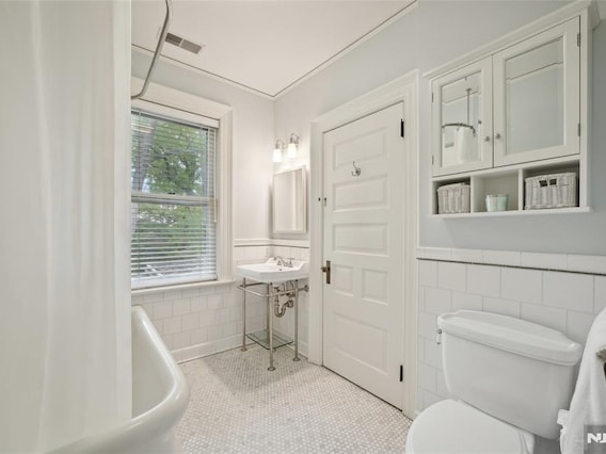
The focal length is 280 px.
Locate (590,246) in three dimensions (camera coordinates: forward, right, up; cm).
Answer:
(111, 116, -8)

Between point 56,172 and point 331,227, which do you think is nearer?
point 56,172

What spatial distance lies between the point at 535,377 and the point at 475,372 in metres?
0.21

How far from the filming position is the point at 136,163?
2.35 metres

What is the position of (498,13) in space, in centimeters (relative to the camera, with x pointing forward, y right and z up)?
(138, 97, 106)

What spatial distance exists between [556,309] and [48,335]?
5.52 ft

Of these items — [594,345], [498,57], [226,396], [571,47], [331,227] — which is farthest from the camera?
[331,227]

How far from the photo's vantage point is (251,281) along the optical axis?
113 inches

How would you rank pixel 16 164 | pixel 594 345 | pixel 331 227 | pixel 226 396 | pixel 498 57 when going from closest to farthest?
pixel 16 164 → pixel 594 345 → pixel 498 57 → pixel 226 396 → pixel 331 227

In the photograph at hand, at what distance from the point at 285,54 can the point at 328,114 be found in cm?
58

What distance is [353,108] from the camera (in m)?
2.13

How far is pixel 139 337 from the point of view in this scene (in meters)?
1.26

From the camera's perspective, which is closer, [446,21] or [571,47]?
[571,47]

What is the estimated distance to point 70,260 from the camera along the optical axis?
0.55m

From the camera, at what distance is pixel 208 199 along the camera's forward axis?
2.72m

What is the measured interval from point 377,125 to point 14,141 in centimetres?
188

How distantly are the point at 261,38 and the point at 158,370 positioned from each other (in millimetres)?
2206

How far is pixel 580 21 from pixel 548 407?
1440 millimetres

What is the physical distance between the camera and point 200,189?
2.68 m

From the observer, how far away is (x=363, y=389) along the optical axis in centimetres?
205

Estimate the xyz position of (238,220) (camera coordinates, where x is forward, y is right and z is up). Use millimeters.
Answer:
(2829, -637, 70)

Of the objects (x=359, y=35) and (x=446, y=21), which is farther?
(x=359, y=35)

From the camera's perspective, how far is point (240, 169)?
283 cm
